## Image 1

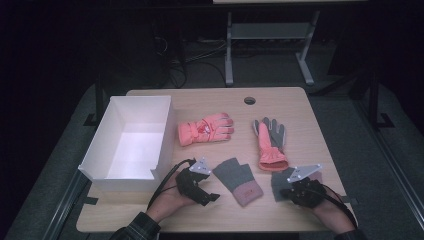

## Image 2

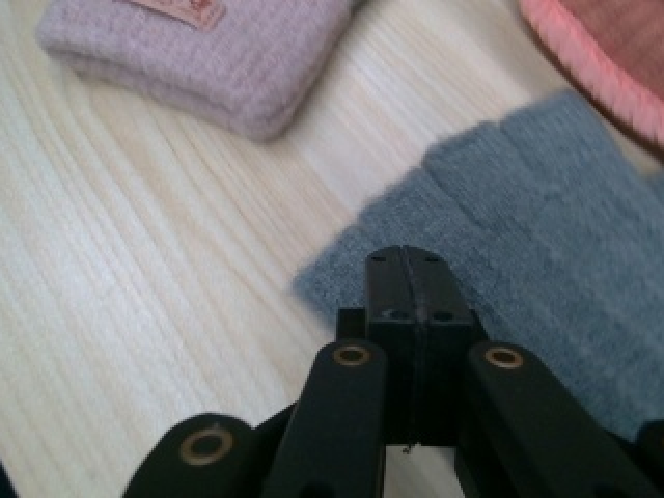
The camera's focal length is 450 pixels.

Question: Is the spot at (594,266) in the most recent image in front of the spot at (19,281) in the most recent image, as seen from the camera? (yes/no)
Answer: yes

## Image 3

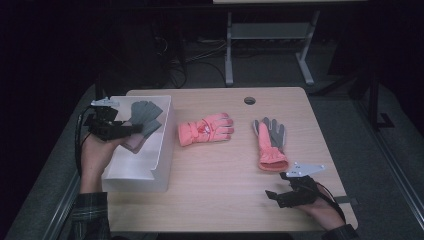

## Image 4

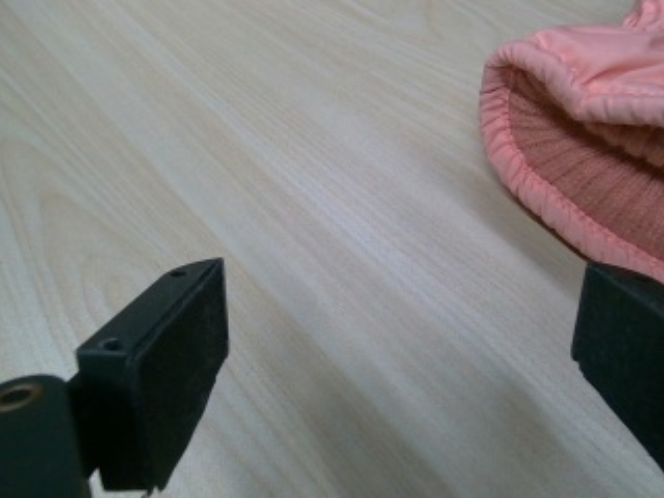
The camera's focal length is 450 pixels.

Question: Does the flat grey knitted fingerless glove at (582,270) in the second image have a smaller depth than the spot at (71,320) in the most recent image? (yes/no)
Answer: yes

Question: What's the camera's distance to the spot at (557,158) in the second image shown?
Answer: 101 mm

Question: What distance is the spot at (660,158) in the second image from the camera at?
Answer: 118 mm

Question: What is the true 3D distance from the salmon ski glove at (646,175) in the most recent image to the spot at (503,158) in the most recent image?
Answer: 39 mm

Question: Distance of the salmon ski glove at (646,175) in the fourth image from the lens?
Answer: 113 mm

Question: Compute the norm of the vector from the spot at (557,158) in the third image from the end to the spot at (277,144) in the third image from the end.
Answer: 76 mm

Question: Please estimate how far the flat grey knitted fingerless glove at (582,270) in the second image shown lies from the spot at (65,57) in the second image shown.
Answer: 149 mm

